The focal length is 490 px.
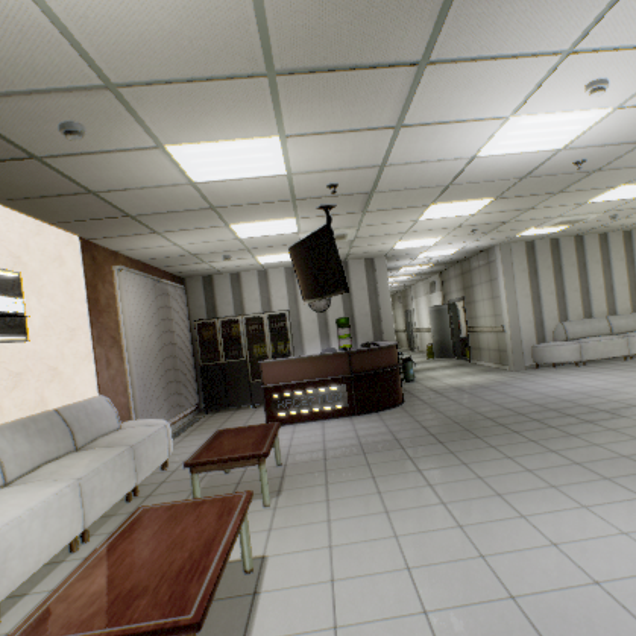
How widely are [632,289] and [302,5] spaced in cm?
1276

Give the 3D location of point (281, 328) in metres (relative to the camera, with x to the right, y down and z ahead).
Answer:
(-0.82, 0.27, 11.71)

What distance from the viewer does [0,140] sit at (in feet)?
12.6

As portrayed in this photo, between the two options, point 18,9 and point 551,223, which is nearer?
point 18,9

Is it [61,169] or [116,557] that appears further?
[61,169]

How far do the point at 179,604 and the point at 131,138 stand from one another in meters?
3.36

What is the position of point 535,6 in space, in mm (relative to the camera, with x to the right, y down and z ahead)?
(1236, -1758, 2695)

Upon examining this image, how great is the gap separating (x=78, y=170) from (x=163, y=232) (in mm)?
2699

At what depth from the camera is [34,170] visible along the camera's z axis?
14.7ft

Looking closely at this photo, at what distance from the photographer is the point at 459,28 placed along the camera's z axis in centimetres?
285

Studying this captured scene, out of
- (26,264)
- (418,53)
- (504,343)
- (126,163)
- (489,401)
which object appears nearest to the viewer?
(418,53)

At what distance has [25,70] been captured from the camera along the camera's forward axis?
9.72 ft

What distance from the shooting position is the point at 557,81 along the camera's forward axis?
360 cm

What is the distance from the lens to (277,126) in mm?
3995

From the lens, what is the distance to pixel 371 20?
107 inches

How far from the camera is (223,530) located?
284 centimetres

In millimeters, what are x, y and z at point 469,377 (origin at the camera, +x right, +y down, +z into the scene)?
(3899, 1518, 12041)

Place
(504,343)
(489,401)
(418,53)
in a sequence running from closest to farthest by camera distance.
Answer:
(418,53) → (489,401) → (504,343)

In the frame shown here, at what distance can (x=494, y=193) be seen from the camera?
687cm

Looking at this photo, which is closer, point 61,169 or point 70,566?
point 70,566

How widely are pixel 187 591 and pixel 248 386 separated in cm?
943

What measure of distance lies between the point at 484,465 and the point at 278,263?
296 inches

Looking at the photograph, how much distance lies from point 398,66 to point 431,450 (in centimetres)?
429
